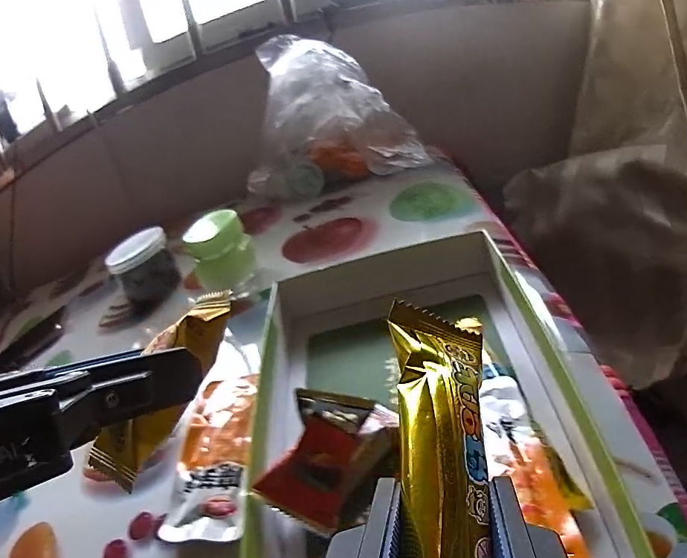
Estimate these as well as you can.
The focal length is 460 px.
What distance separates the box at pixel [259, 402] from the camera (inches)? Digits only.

8.9

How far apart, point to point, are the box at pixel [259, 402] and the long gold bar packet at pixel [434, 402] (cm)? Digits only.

13.2

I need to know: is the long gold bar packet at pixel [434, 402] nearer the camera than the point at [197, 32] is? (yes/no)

yes

